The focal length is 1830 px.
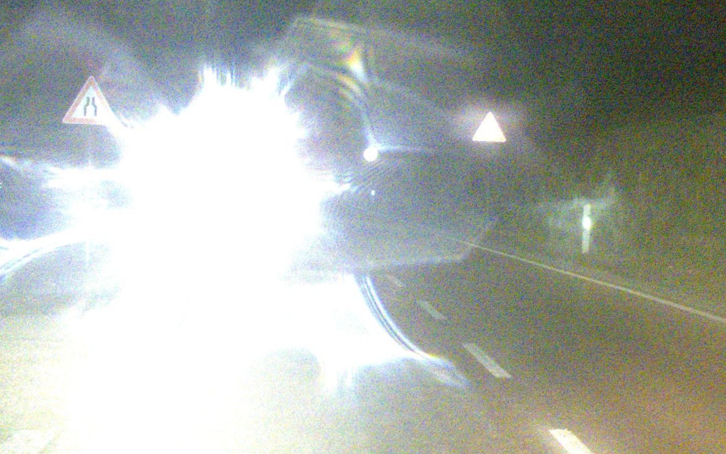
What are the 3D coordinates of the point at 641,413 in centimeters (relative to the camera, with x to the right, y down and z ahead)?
(185, 123, 1215)

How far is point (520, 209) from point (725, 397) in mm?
33674

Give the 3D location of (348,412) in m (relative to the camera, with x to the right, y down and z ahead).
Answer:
(-0.10, 1.19, 11.85)

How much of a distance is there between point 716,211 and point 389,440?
659 inches

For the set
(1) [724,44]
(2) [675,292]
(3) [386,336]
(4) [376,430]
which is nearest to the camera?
(4) [376,430]

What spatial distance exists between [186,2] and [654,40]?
874 inches

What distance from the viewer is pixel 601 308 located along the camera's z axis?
1830 inches

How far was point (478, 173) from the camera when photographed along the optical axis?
46729 millimetres

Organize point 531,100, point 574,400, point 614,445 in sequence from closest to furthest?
point 614,445 < point 574,400 < point 531,100

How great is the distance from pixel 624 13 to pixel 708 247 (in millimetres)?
25785

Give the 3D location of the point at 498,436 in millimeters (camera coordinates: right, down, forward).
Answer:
(824, 1263, 11125)

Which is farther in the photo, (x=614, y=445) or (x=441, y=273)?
(x=441, y=273)

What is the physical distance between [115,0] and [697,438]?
734 inches

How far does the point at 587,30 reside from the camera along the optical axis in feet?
169

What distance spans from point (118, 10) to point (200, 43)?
1.35 meters

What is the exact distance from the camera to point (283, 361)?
1550 centimetres

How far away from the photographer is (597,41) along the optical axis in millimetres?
52219

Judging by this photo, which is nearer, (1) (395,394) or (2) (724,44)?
(1) (395,394)

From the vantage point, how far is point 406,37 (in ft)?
153

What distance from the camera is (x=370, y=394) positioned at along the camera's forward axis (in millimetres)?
12972

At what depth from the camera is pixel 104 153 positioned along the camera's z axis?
28242 mm

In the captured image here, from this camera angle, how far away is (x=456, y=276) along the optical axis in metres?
46.8

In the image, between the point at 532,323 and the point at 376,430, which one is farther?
the point at 532,323
